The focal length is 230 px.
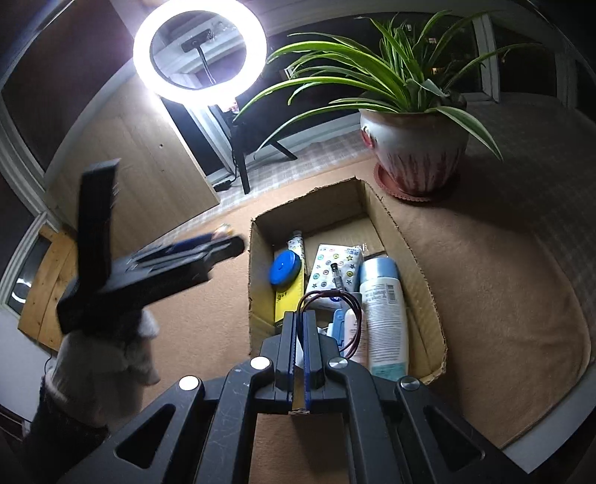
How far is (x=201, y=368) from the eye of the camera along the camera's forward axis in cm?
28.4

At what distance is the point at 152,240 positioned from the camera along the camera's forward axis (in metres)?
0.580

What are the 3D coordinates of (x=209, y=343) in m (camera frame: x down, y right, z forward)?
(0.125, -0.134, 0.306)

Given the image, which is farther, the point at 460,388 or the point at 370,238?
the point at 370,238

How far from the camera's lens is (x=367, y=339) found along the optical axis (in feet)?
0.647

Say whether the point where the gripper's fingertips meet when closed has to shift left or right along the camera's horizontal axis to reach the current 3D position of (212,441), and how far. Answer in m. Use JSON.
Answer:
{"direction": "left", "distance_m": 0.022}

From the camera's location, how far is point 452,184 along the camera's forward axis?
29.7cm

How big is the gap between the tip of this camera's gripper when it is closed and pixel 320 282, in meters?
0.131

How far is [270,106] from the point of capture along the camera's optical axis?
0.501 meters

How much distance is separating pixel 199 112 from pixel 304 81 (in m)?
0.383

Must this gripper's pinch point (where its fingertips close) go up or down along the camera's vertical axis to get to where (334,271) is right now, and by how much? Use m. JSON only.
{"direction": "up", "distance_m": 0.022}

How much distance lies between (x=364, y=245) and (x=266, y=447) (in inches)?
11.02

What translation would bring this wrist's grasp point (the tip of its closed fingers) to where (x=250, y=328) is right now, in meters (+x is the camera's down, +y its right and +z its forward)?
(0.034, -0.050, 0.091)

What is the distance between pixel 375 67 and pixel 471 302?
0.287m

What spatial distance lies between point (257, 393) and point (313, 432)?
0.618ft

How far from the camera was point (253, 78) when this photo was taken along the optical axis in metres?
0.315

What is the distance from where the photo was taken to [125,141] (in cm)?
38.7

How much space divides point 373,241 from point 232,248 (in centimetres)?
18.4

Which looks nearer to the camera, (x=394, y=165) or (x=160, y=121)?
(x=394, y=165)

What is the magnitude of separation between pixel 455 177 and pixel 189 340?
51.1cm

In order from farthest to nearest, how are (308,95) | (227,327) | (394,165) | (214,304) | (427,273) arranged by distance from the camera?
(308,95)
(214,304)
(227,327)
(394,165)
(427,273)

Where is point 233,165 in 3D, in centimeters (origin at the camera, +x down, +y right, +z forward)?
(-25.0, -17.7, 56.2)

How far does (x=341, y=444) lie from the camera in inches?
6.82

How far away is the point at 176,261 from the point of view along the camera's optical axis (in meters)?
0.144

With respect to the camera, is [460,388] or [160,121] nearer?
[460,388]

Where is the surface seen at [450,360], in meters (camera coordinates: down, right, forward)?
(0.104, 0.154, 0.181)

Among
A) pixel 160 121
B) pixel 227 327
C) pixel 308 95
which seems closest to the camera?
pixel 227 327
